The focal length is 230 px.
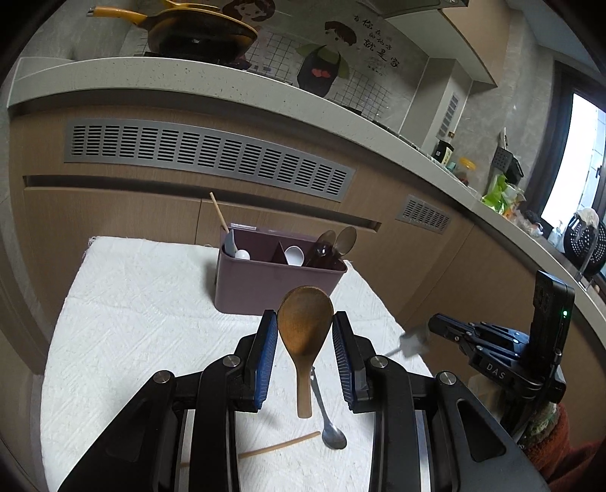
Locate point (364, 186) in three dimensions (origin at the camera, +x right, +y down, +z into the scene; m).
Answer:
(0.139, -0.160, 0.509)

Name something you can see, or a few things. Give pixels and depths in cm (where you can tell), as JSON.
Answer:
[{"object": "small metal shovel spoon", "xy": [412, 343]}, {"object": "white cloth", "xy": [144, 321], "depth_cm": 25.5}, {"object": "chopstick", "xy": [280, 446], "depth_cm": 19.4}, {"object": "yellow pan", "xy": [196, 33]}, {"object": "wooden rice spoon", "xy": [304, 329], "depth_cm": 12.0}, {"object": "purple utensil caddy", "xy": [272, 287], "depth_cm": 32.5}]

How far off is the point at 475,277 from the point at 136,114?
104.6cm

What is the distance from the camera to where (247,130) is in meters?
0.35

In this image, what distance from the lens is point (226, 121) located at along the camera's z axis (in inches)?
12.90

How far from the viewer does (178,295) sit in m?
0.32

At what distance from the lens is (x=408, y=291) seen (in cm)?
89.2

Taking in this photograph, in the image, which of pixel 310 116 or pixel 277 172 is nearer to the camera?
pixel 310 116

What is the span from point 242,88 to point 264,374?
374 mm

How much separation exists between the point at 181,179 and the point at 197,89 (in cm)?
16.2

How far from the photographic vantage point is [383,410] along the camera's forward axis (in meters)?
0.05

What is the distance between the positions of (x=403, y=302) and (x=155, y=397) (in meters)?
1.02

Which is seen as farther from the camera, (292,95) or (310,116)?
(310,116)

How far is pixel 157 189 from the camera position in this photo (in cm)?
35.5

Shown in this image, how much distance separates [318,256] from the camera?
1.286ft

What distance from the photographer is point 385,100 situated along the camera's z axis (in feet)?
3.04

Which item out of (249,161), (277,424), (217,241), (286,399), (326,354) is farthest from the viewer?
(217,241)

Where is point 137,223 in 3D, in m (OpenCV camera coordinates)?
(-0.319, -0.063, 0.364)
